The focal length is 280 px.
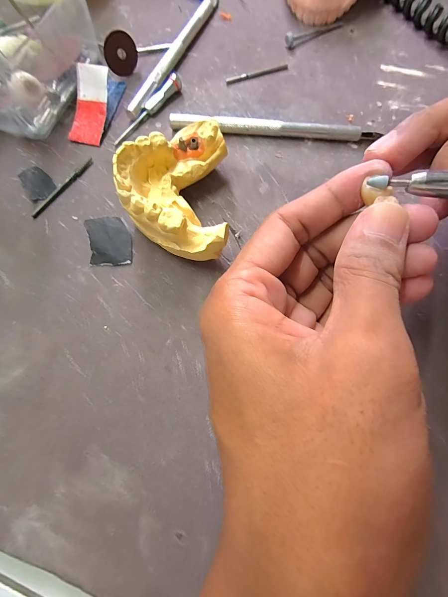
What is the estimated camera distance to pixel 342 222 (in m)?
0.112

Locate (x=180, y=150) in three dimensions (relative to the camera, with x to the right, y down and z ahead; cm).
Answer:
(-2.3, -7.8, 15.0)

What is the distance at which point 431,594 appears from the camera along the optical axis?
10.9 cm

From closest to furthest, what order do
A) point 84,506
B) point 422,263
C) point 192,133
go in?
point 422,263 → point 84,506 → point 192,133

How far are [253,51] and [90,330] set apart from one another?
0.715ft

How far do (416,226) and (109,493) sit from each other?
0.160 m

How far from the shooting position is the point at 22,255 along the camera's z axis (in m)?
0.158

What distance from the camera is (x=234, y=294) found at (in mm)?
93

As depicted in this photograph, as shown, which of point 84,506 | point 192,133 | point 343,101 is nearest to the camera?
point 84,506

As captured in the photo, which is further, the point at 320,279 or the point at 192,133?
the point at 192,133

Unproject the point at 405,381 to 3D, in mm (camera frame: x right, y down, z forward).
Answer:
(41, 19, 63)

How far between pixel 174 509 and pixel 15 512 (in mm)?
66

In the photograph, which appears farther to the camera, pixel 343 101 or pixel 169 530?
pixel 343 101

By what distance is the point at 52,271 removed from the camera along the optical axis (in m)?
0.155

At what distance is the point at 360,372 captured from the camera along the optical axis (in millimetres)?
66

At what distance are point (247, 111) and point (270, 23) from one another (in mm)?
89

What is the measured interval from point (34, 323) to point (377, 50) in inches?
11.15

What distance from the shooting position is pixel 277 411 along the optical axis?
72mm

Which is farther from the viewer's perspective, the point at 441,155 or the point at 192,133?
the point at 192,133

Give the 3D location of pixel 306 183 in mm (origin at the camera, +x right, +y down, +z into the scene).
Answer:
(48, -67, 166)

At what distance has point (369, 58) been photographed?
7.74 inches

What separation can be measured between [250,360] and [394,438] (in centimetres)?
3.7

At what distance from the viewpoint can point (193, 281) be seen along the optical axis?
15.1 centimetres
